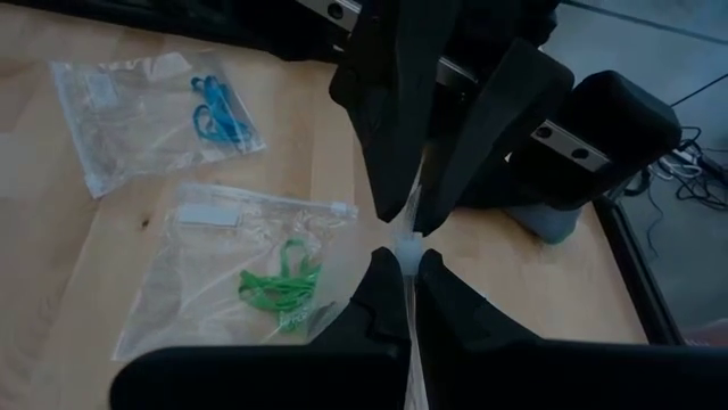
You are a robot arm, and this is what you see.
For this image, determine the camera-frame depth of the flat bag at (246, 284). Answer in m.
0.294
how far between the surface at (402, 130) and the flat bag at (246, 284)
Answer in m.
0.227
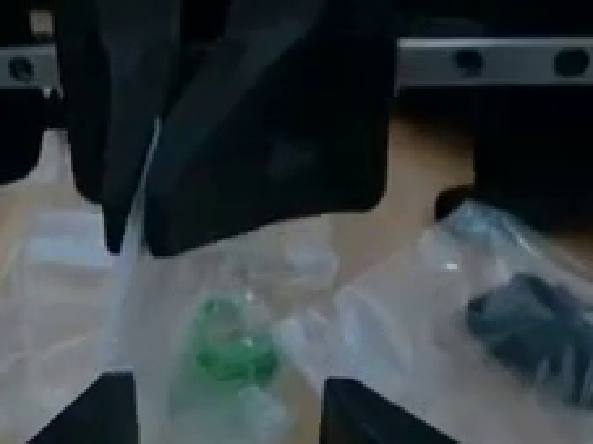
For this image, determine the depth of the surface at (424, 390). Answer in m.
0.396
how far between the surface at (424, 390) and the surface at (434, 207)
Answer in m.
0.126
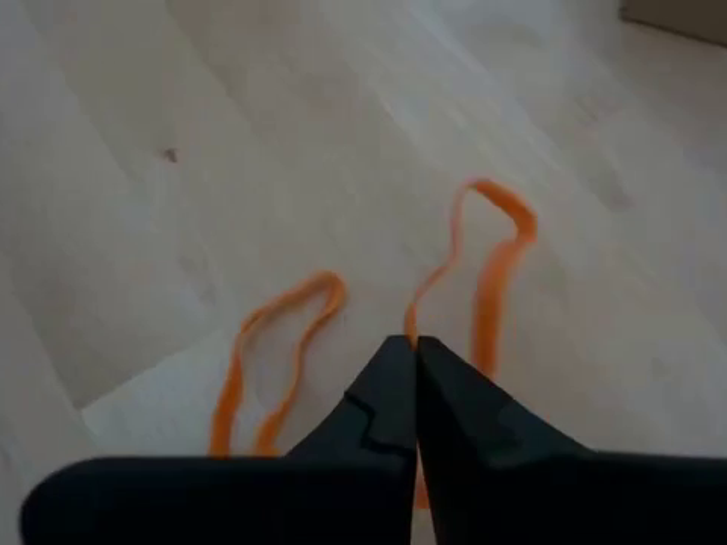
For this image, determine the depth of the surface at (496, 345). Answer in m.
0.150
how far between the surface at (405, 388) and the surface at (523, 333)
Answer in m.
0.085
